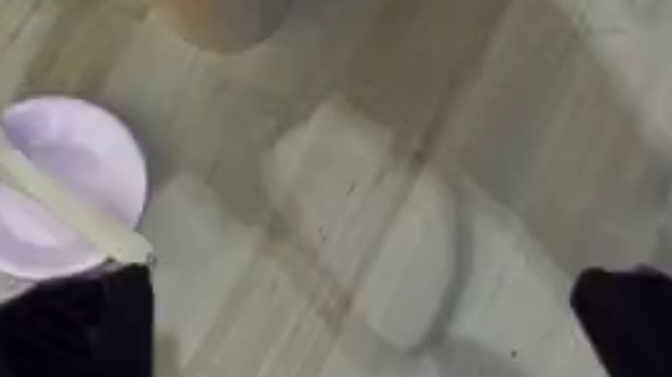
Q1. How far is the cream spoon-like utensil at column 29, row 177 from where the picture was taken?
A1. about 35.5 cm

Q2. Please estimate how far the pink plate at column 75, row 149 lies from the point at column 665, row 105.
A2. about 24.5 cm

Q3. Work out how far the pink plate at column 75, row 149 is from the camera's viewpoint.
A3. about 37.2 cm

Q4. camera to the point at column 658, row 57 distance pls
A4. about 42.6 cm

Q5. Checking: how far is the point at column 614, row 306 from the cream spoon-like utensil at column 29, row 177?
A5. about 24.8 cm

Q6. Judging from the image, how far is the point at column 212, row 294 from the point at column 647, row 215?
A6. about 17.6 cm

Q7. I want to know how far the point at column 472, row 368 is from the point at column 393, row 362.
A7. about 3.0 cm

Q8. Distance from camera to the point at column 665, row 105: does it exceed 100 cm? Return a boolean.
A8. false

